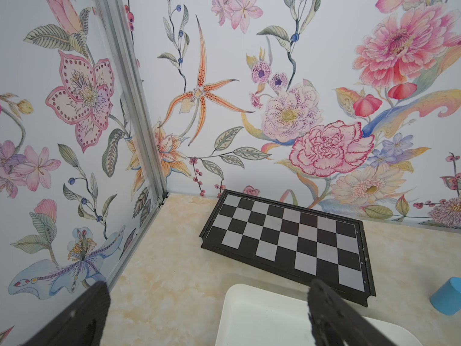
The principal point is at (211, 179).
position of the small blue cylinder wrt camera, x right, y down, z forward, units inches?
(14.5, 6.6, 12.3)
